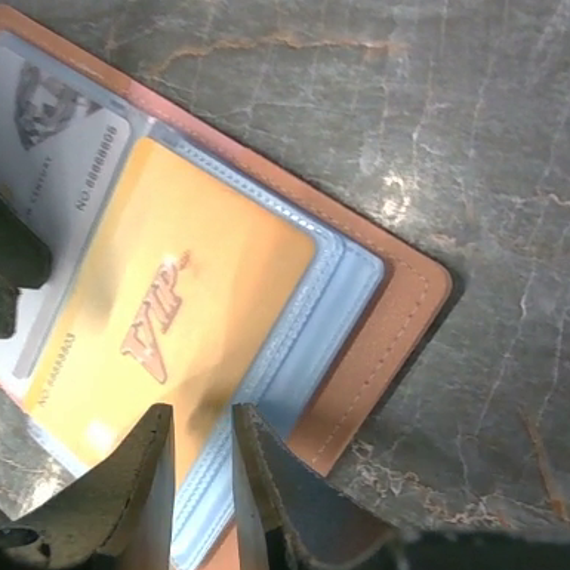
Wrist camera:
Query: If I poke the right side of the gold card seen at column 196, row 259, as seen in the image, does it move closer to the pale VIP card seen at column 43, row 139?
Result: yes
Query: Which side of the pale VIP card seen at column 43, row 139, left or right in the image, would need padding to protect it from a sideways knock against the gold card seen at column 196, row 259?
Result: right
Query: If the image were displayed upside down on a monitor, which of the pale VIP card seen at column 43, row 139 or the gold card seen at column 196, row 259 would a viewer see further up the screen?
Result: the gold card
